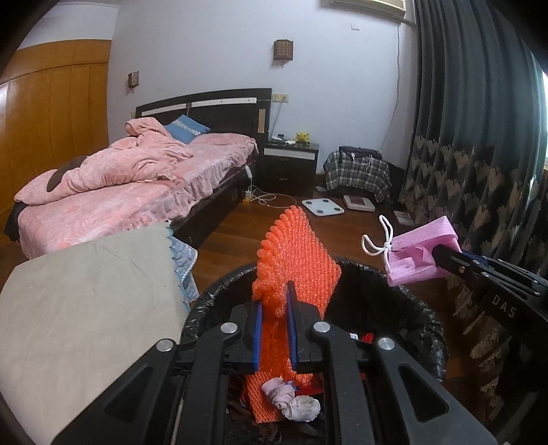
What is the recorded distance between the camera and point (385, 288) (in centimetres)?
30.7

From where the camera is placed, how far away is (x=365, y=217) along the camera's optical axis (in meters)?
1.650

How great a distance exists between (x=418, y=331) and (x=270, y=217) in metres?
1.398

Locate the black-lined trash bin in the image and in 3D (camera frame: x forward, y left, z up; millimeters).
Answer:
(425, 329), at (214, -210, -133)

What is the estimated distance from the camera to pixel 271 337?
10.9cm

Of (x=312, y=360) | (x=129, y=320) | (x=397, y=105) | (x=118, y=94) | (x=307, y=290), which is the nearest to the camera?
(x=312, y=360)

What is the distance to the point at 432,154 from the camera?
47.43 inches

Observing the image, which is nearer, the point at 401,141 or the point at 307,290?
the point at 307,290

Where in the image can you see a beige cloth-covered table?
[86, 308]

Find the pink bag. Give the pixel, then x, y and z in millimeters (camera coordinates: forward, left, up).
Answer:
(421, 257), at (138, -119, -19)

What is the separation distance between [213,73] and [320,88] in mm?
1180

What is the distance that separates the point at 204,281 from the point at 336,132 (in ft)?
5.932

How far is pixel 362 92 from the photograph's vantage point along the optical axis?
1.600 metres

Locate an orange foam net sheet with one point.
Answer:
(296, 260)

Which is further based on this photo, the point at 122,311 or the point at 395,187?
the point at 395,187

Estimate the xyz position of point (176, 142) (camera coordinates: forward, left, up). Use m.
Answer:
(1.269, 0.690, 0.638)

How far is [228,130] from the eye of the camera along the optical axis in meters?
2.016

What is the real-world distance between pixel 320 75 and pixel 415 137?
1.089 meters

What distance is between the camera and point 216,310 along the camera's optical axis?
0.262 m

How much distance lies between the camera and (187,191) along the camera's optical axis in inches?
40.62

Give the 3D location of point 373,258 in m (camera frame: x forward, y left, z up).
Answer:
(1.188, -0.609, -0.157)
